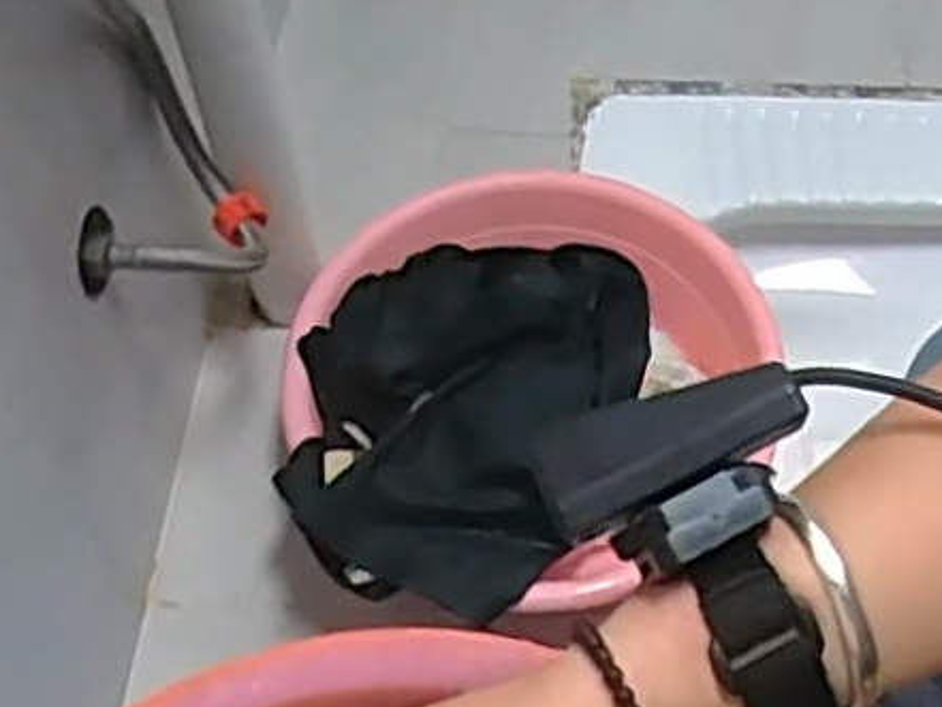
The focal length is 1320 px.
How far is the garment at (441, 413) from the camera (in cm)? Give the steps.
Opposite edges: (467, 247), (467, 623)
Physical size: about 22.6 cm
Size in pixels = 623 - 247 = 376 px
Depth = focal length * physical size / size in pixels = 1320 * 22.6 / 376 = 79.3 cm
